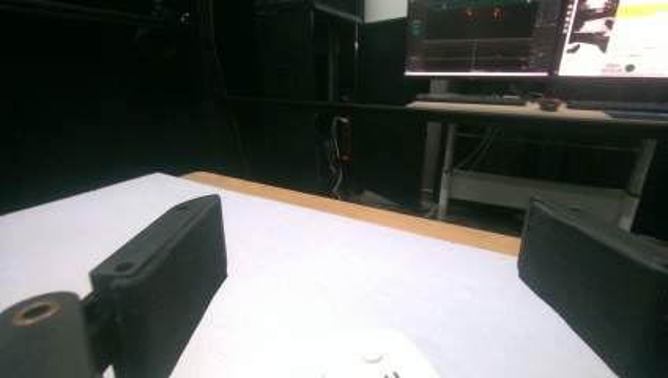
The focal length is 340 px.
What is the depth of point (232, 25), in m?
1.579
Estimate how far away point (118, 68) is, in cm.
114.4
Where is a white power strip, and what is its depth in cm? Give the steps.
Location: (378, 355)
Opposite edges: (328, 354), (421, 354)
Apparent size = 421 - 328 = 93 px
Actual size: about 6.3 cm
Distance from the camera = focal length * actual size / apparent size = 340 * 6.3 / 93 = 23.0 cm
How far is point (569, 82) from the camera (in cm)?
166.5
